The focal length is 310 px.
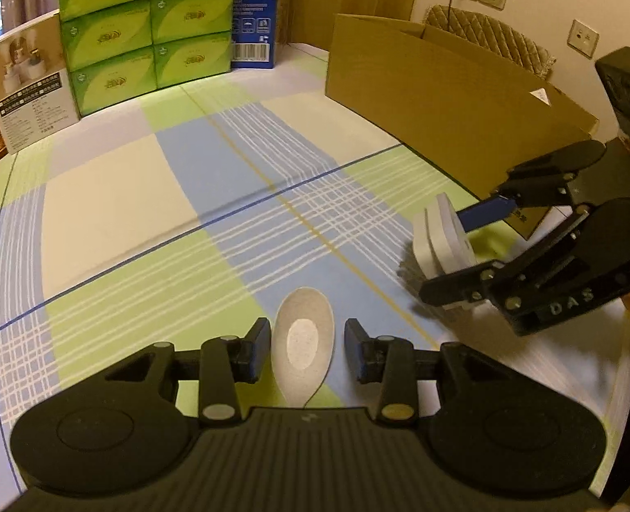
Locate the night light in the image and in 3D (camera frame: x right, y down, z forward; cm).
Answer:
[442, 239], at (7.0, -0.9, 15.8)

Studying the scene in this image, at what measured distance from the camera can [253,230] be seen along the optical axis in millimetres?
228

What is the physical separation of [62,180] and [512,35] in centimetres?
100.8

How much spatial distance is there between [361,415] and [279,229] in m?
0.184

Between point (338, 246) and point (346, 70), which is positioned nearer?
point (338, 246)

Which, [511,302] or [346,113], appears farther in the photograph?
[346,113]

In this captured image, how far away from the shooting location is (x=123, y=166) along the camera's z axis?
0.856ft

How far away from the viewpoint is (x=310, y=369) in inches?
5.90

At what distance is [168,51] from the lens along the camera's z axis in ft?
1.132

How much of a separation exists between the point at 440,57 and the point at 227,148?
0.774 feet

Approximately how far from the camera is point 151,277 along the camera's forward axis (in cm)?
19.1

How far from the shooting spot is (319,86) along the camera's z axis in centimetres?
42.6

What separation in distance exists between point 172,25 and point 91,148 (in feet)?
0.720

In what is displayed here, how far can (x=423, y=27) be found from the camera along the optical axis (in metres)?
0.390

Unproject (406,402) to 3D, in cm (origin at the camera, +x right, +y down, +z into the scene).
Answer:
(2.2, 3.5, 6.5)

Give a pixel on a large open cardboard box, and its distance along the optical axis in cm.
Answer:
(445, 96), 25.7 cm

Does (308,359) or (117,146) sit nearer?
(308,359)

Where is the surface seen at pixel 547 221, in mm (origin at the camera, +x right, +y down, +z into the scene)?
(275, -39, 283)

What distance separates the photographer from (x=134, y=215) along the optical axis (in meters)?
0.223

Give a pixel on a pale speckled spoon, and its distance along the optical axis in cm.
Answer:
(303,343), 15.4 cm
